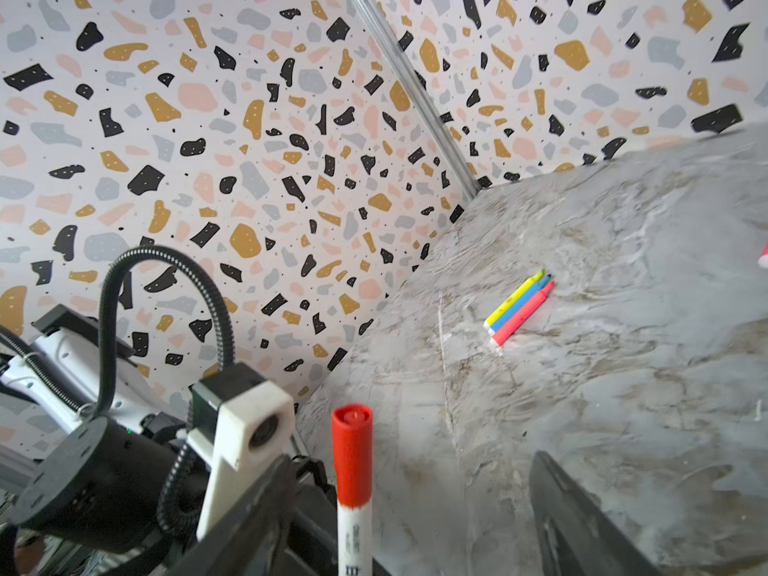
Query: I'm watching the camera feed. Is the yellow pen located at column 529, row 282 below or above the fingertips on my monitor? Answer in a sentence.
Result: The yellow pen located at column 529, row 282 appears above the fingertips in the frame.
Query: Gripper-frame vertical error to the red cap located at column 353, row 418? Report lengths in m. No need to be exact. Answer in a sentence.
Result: The gripper's vertical error to the red cap located at column 353, row 418, expressed in its own frame, is 0.02 metres down.
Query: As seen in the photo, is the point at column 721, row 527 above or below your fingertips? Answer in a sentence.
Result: The point at column 721, row 527 appears below the fingertips in the photo.
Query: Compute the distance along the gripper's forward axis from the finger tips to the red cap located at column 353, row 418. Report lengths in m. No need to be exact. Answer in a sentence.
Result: To be level with the red cap, the gripper must still advance 0.04 metres.
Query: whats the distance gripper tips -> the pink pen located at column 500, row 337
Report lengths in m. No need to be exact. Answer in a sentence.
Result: The straight-line distance between the gripper tips and the pink pen located at column 500, row 337 is 0.38 metres.
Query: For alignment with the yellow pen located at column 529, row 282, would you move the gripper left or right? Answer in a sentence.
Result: In the photo, the yellow pen located at column 529, row 282 is found to the right of the gripper.
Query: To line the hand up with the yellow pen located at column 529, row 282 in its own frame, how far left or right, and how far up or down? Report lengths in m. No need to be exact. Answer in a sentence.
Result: The in-plane displacement from the gripper axis to the yellow pen located at column 529, row 282 amounts to 0.18 metres right and 0.13 metres down.
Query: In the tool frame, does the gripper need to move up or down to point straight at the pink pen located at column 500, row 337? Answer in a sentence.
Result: To aim directly at the pink pen located at column 500, row 337, the end effector must shift, in its own frame, down.
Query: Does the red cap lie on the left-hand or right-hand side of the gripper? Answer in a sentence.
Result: Relative to the gripper, the red cap is on the left.
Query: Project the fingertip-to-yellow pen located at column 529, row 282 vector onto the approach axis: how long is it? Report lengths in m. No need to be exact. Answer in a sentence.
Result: Counting only the direction the gripper points, the yellow pen located at column 529, row 282 is ahead of the jaw tips by 0.37 metres.
